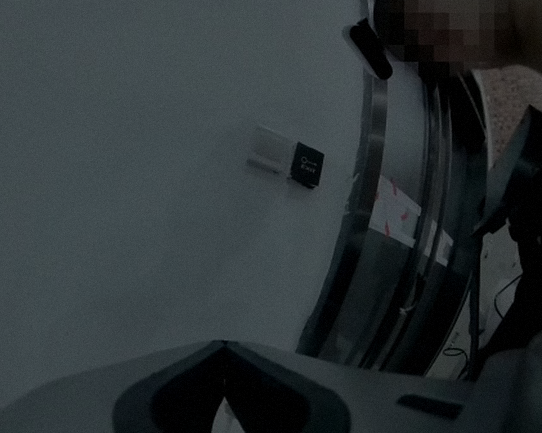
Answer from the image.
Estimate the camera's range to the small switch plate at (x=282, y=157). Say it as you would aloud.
Forty-six centimetres
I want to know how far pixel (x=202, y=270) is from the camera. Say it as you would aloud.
Thirty-nine centimetres
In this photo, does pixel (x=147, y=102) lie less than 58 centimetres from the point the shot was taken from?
Yes
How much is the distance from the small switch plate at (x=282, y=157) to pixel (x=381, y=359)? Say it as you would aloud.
One hundred fifty-five centimetres
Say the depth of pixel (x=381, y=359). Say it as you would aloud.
One hundred fifteen centimetres
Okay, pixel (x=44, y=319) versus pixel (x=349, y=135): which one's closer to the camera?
Pixel (x=44, y=319)
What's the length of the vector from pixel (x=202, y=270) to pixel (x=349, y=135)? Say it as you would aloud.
Fifty-four centimetres
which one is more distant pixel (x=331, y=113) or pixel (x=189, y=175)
Pixel (x=331, y=113)
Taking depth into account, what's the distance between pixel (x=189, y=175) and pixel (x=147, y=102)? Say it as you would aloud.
Eighteen centimetres
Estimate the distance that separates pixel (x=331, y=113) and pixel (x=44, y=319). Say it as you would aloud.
Eighty-nine centimetres
